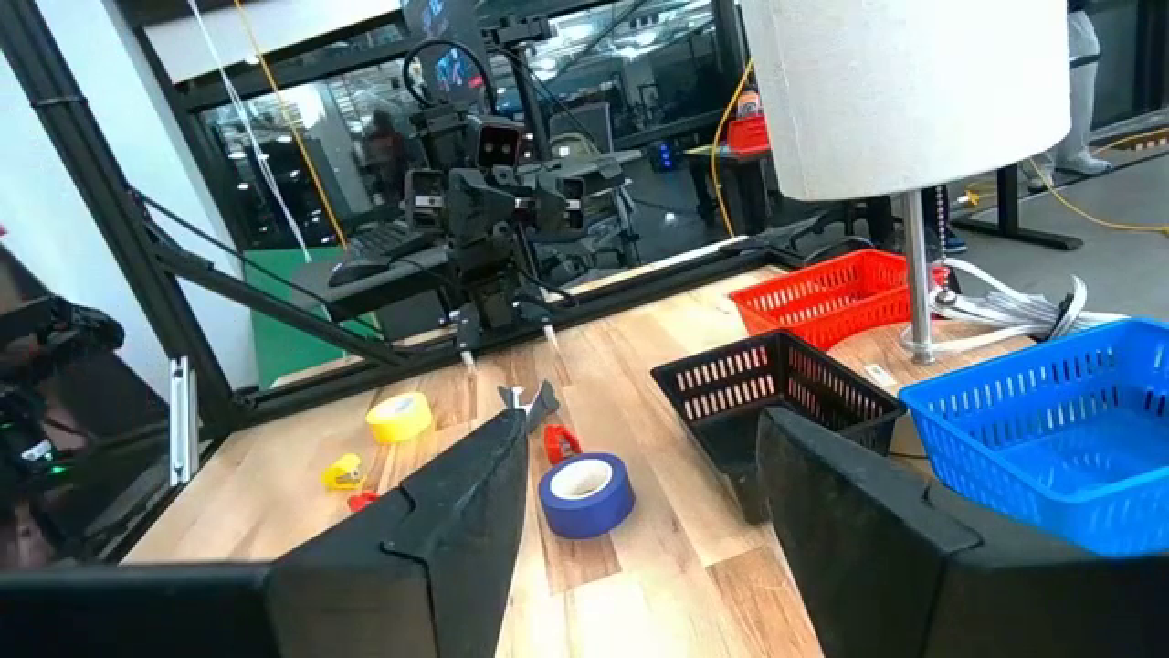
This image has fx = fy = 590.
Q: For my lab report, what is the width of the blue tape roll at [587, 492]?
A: roughly 5.6 centimeters
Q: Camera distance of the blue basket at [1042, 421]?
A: roughly 34.1 centimeters
